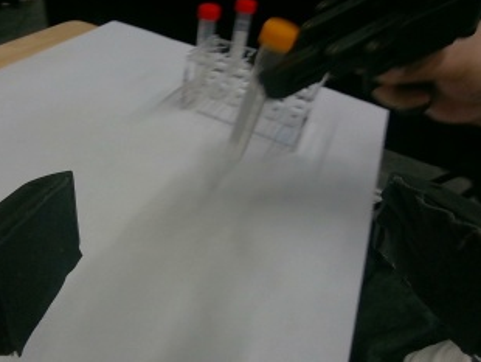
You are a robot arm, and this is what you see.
What would you say the width of the orange cap at pixel column 278, row 33 is? Measure in metres. A rough figure will do. Format: JSON

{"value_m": 0.02}

